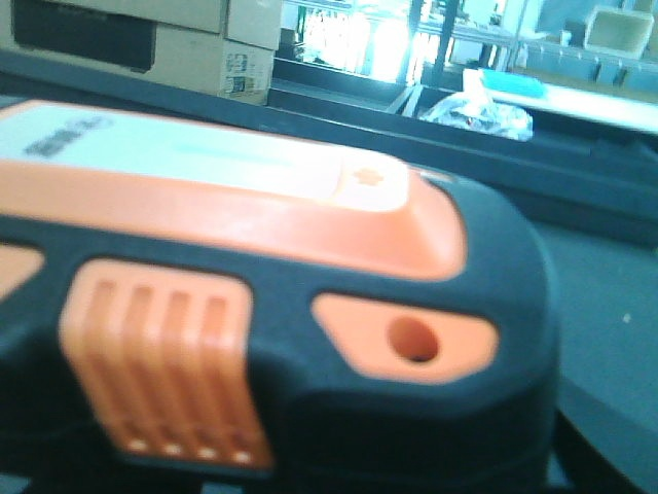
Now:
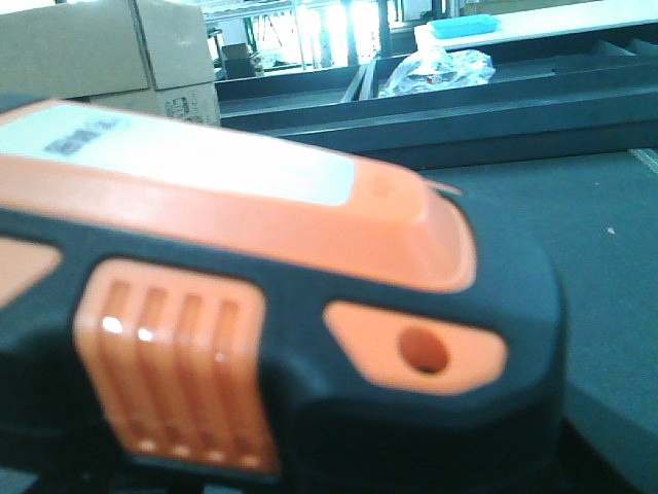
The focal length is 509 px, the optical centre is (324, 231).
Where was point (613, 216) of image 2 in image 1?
[630, 306]
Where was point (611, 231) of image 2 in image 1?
[626, 319]
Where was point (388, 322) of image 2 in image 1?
moved
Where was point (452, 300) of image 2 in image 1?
moved
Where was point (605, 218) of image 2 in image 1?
[622, 305]
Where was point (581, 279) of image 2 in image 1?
[591, 354]
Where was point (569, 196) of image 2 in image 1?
[591, 272]
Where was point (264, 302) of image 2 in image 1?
moved
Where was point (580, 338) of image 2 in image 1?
hidden
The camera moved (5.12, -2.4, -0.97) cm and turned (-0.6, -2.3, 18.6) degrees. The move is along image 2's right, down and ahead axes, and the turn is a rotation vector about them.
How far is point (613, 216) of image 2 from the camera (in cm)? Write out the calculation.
Same point in image 1: (630, 306)
Lens distortion: small
With the camera's turn undone = (630, 306) rotated by (0.6, 2.3, -18.6) degrees = (665, 195)
Parallax in x = 665 - 613 = 52 px
Pixels from centre = 665 - 324 = 341 px
Depth = (focal length * move right - pixels from centre * move ahead) / parallax = (509 * 5.12 - 341 * (-0.97)) / 52 = (2606.08 - (-330.77)) / 52 = 2936.85 / 52 = 56.5 cm
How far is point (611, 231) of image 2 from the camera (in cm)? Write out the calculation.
Same point in image 1: (626, 319)
Lens distortion: small
With the camera's turn undone = (626, 319) rotated by (0.6, 2.3, -18.6) degrees = (666, 209)
Parallax in x = 666 - 611 = 55 px
Pixels from centre = 666 - 324 = 342 px
Depth = (focal length * move right - pixels from centre * move ahead) / parallax = (509 * 5.12 - 342 * (-0.97)) / 55 = (2606.08 - (-331.74)) / 55 = 2937.82 / 55 = 53.4 cm
